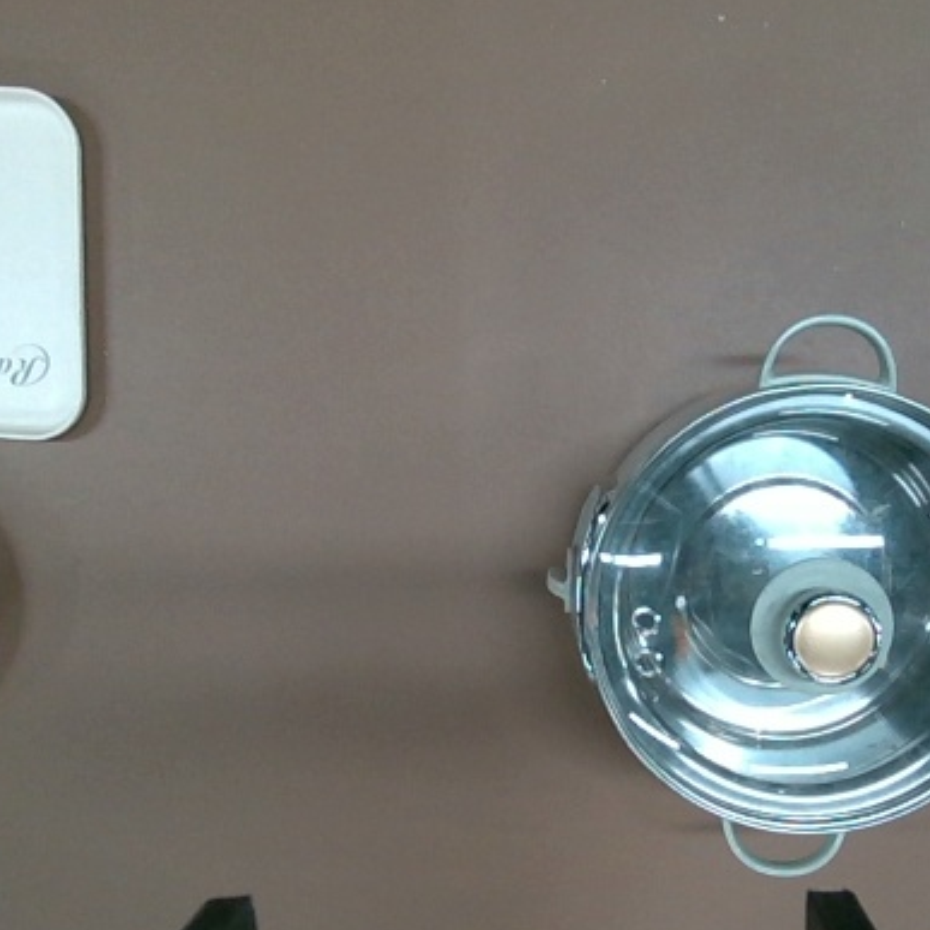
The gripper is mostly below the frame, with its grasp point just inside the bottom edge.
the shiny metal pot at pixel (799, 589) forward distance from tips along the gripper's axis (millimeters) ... 286
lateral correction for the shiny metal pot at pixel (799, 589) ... right
